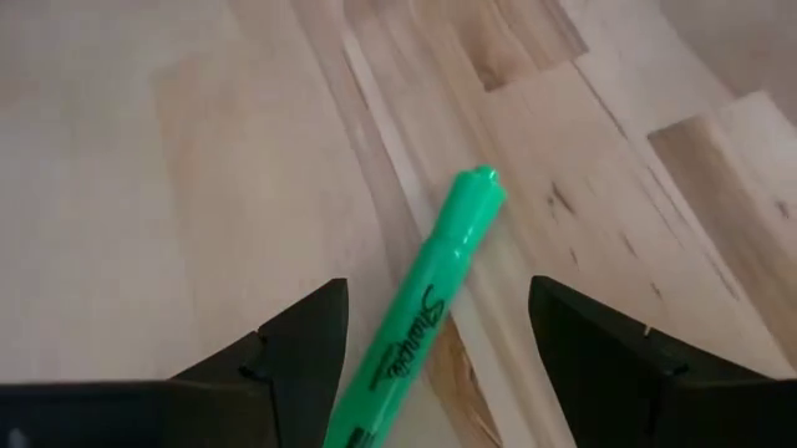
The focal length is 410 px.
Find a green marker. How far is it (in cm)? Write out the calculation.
Location: (431, 293)
Endpoints: (392, 299), (440, 324)
Span in the image = sqrt((440 - 392)^2 + (324 - 299)^2) = 54 px
Actual span ≈ 1.6 cm
Distance = focal length * actual span / span in the image = 410 * 1.6 / 54 = 12.1 cm
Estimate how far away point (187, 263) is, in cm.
15.0
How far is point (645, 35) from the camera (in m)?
0.15
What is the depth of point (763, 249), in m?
0.12
